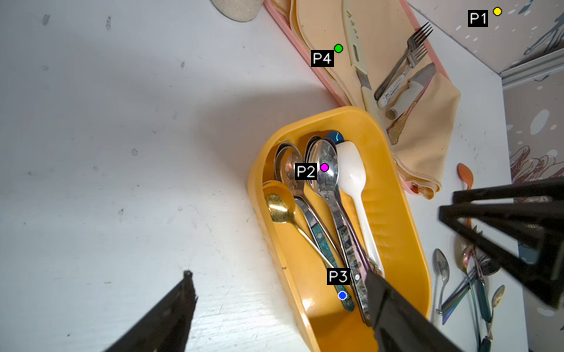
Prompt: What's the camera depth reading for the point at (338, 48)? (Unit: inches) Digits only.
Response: 11.4

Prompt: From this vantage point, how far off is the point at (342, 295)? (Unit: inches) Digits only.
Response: 9.5

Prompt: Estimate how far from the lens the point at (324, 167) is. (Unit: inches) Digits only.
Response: 8.8

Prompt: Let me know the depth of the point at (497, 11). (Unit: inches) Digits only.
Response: 18.0

